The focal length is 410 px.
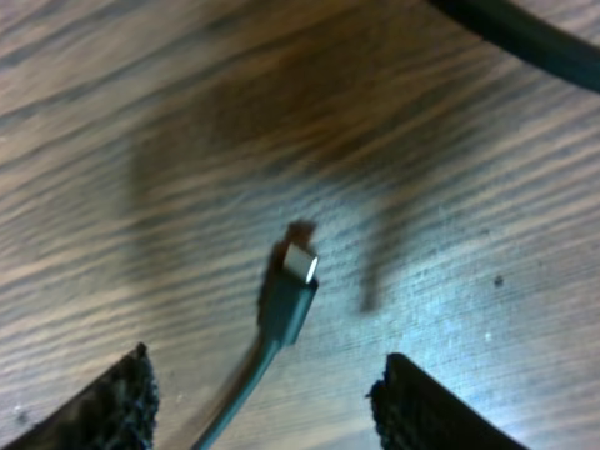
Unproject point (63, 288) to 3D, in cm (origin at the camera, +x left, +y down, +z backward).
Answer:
(6.6, 1.8, -10.9)

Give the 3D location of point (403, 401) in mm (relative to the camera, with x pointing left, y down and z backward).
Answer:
(-21, 36, -83)

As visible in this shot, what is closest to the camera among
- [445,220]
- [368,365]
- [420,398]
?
[420,398]

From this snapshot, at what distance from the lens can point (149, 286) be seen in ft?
0.353

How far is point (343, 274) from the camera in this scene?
104 mm

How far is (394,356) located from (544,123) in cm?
5.7

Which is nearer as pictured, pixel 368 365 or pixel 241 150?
pixel 241 150

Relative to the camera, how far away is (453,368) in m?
0.119

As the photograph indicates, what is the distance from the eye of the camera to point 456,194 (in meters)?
0.092

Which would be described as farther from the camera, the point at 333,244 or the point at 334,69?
the point at 333,244

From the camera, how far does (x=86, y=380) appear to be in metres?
0.129

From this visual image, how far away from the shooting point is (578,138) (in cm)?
8.5

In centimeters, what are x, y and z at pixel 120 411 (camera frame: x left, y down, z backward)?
(3.2, 3.3, -7.0)

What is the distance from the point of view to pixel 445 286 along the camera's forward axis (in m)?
0.105

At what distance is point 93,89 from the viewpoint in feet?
0.268

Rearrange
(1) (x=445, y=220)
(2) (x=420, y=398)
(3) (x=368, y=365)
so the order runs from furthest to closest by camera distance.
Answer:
(3) (x=368, y=365) > (1) (x=445, y=220) > (2) (x=420, y=398)

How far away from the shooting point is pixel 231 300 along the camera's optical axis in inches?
4.31

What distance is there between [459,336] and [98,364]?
10.9 centimetres

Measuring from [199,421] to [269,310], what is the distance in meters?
0.060

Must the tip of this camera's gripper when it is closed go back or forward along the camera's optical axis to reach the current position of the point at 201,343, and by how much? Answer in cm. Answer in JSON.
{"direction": "forward", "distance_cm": 2.3}

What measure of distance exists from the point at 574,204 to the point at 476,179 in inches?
0.90

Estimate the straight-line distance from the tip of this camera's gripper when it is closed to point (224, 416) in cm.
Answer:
5.3

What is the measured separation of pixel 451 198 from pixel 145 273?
7.8 cm

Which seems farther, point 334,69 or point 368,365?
point 368,365

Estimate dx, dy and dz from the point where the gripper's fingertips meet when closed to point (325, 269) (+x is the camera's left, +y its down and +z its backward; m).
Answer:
(-0.012, -0.023, -0.008)

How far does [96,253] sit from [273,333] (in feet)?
0.168

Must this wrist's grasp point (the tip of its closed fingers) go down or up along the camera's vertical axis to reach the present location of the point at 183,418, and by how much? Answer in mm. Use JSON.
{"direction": "down", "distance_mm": 32}
